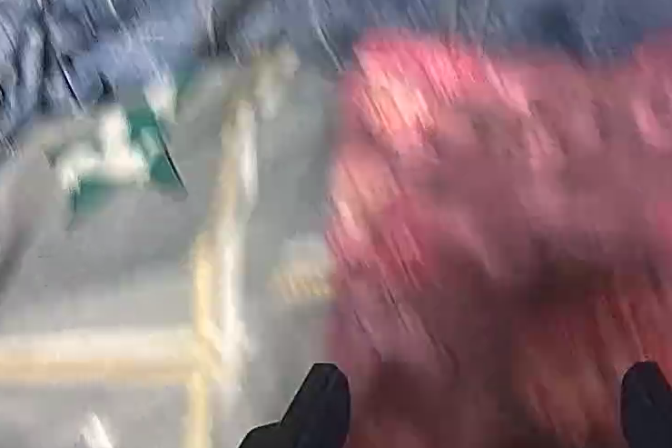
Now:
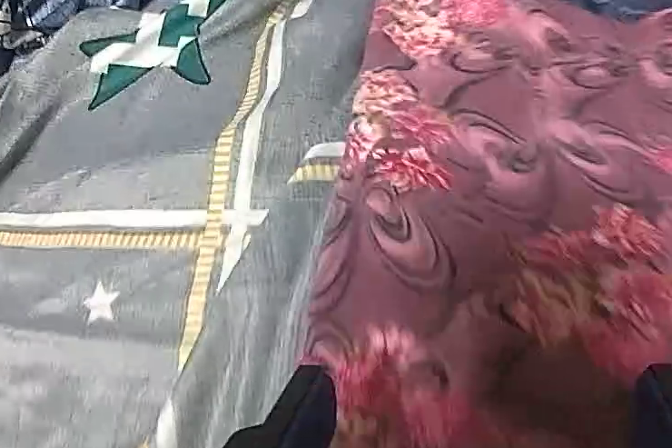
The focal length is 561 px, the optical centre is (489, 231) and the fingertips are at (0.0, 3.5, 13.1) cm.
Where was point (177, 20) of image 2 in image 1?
[144, 125]
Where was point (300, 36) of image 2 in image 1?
[272, 136]
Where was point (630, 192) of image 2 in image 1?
[631, 256]
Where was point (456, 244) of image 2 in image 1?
[455, 341]
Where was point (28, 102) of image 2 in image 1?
[4, 222]
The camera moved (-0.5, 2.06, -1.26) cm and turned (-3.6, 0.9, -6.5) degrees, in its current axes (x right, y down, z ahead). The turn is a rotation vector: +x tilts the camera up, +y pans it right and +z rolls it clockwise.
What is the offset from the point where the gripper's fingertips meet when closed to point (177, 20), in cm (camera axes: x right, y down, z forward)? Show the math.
Same point in image 1: (144, 125)
Lens distortion: too large to triangulate
Depth ≈ 24.0 cm
Right of the camera ≈ -16.0 cm
Down from the camera ≈ -10.8 cm
From the fingertips = (right, down, depth) - fingertips = (-16.0, -10.8, 24.0) - (0.0, 3.5, 13.1) = (-16.0, -14.3, 10.9) cm
If I closed now, would that point be between the fingertips? no
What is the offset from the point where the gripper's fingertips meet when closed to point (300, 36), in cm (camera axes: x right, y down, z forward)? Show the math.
Same point in image 1: (272, 136)
Lens distortion: too large to triangulate
Depth ≈ 23.9 cm
Right of the camera ≈ -8.8 cm
Down from the camera ≈ -9.1 cm
From the fingertips = (right, down, depth) - fingertips = (-8.8, -9.1, 23.9) - (0.0, 3.5, 13.1) = (-8.8, -12.6, 10.8) cm
If I closed now, would that point be between the fingertips? no
